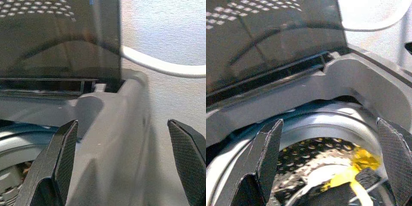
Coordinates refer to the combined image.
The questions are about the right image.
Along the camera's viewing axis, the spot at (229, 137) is 43.2 centimeters out.
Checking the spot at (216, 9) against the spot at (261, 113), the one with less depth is the spot at (216, 9).
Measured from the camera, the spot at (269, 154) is 8.1 centimeters away.
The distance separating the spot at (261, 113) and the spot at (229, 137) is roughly 11.1 centimeters.
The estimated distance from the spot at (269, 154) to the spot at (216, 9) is 33.2 centimeters.
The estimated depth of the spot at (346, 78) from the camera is 38.2 centimeters.
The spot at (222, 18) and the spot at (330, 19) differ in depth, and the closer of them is the spot at (222, 18).
